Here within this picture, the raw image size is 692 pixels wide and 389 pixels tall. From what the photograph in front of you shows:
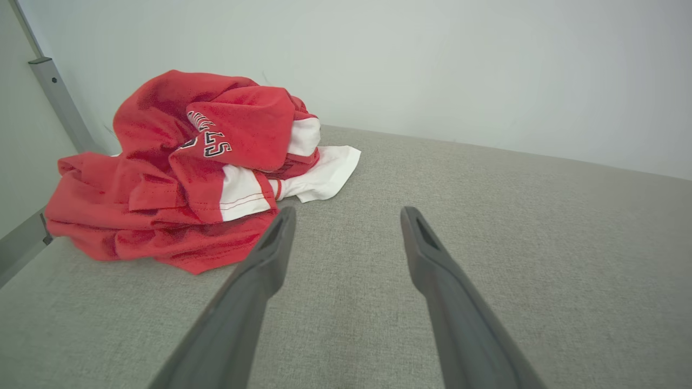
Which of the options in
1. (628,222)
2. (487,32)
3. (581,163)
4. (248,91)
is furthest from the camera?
(487,32)

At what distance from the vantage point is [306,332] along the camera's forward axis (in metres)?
0.18

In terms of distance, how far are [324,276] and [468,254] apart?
0.13 m

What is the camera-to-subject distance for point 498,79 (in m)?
0.53

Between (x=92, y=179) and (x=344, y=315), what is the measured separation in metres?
0.27

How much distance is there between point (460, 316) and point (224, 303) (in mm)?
57

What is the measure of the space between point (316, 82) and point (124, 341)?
1.732 feet

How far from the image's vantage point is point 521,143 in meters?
0.61

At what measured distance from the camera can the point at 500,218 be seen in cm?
27.5

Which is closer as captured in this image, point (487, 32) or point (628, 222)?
point (628, 222)

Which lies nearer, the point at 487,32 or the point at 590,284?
the point at 590,284

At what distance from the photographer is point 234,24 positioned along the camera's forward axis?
51.9 cm

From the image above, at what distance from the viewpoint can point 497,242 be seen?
9.78 inches

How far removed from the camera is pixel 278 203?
0.27m

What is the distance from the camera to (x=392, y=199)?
285 mm

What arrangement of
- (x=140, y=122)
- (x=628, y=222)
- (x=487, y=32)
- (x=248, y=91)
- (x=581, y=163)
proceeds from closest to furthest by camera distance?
(x=140, y=122), (x=248, y=91), (x=628, y=222), (x=581, y=163), (x=487, y=32)

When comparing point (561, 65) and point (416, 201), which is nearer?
point (416, 201)

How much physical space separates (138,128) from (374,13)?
17.73 inches

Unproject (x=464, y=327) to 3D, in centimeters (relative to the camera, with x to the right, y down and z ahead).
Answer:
(2.8, 3.3, 6.1)

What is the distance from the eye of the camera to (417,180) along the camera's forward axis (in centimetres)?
31.7

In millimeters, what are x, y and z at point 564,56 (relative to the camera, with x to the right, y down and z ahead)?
(429, -255, 494)

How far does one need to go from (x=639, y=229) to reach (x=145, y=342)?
48.4cm

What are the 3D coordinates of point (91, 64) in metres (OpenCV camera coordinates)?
(-0.593, -0.288, 0.590)
